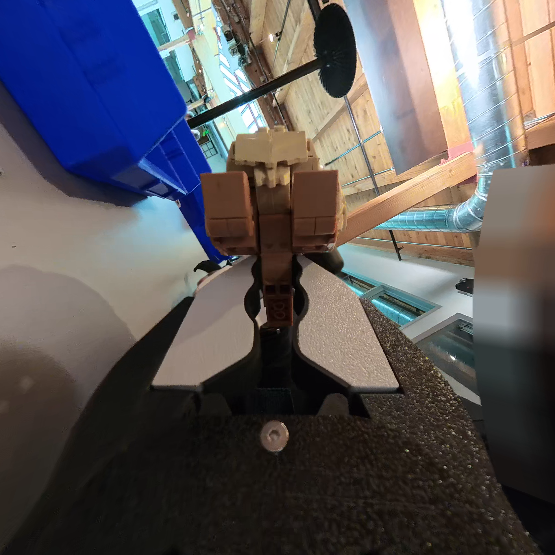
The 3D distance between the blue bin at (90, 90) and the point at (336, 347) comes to 0.227 metres.
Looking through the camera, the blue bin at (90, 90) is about 0.159 metres away.
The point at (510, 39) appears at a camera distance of 1.320 metres.
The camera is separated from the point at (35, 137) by 0.162 metres.
